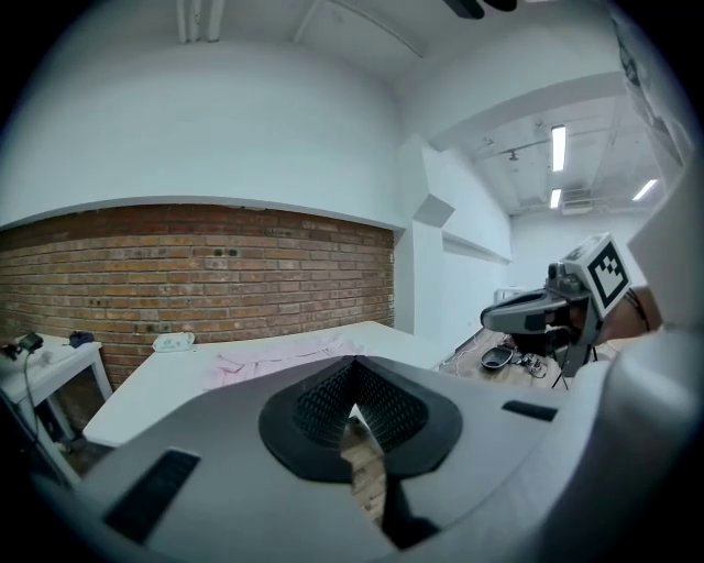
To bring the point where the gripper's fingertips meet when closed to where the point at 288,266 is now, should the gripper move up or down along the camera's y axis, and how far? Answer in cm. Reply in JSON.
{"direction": "up", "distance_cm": 10.8}

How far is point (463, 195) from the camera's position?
180.1 centimetres

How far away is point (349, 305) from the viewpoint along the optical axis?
1.049 m

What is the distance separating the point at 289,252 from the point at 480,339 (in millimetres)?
3064

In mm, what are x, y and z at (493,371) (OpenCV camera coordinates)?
(1563, 1048, 1357)

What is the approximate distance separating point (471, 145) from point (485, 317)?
10.691 feet

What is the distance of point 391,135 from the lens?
110.9 cm

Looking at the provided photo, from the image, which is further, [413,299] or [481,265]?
[481,265]

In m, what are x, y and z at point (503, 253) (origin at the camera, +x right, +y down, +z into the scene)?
(3.498, -0.543, 3.038)

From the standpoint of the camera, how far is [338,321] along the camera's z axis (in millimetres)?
1005

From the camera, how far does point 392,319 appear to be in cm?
125.6

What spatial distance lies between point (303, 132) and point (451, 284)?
2.051m

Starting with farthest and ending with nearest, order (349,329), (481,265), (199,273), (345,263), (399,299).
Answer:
(481,265) > (399,299) > (345,263) > (349,329) > (199,273)

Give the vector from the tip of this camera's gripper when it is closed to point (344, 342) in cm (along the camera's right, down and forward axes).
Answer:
(-4.2, 25.0, 62.2)

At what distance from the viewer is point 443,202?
1.074 meters

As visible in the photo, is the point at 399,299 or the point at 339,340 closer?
the point at 339,340

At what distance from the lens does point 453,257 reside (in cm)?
186.6

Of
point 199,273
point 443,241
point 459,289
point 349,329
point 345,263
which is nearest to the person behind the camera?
point 199,273

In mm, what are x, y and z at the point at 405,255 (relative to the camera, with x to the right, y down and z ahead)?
(387, -155, 1172)

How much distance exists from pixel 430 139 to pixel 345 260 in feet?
3.864

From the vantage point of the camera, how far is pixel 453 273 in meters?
1.867

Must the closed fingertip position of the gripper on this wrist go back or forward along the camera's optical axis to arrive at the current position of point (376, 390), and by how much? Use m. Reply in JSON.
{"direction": "back", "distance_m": 0.031}

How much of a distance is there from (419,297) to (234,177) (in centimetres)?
128.5

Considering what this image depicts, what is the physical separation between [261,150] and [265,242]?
0.466 m

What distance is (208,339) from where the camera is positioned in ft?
2.040

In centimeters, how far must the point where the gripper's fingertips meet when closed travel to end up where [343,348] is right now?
61.3

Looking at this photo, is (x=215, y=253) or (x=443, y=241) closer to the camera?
(x=215, y=253)
